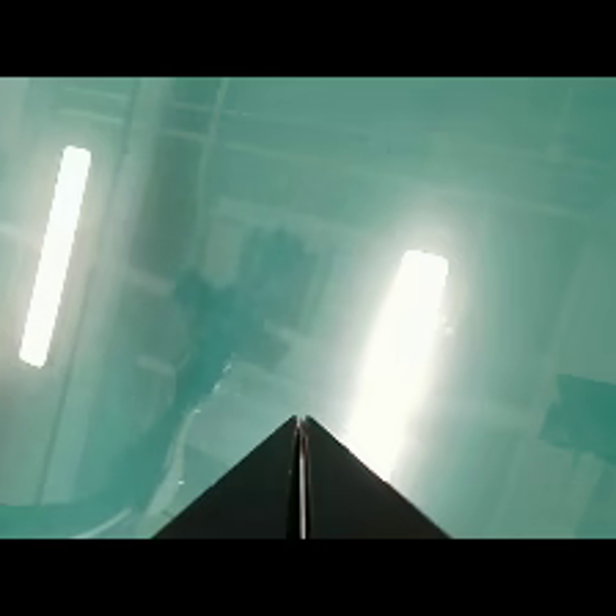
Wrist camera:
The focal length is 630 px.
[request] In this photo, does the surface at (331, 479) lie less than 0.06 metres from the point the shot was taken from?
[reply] No
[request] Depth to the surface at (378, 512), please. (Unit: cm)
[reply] 11.4 centimetres or so.
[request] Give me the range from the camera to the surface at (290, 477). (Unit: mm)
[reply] Around 128 millimetres.
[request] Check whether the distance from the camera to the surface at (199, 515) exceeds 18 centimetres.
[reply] No
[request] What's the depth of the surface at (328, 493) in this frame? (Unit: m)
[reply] 0.128 metres, roughly.
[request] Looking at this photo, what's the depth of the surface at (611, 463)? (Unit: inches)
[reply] It's roughly 12.3 inches from the lens.
